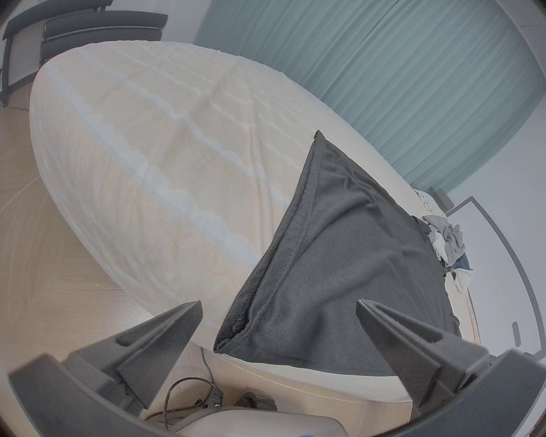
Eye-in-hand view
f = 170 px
the point at 356,364 vs the point at 242,78 nearer	The point at 356,364
the point at 395,138 vs the point at 329,324 nearer	The point at 329,324
the point at 423,142 vs the point at 323,290 nearer	The point at 323,290
sensor-to-point at 223,368 distance	334 millimetres
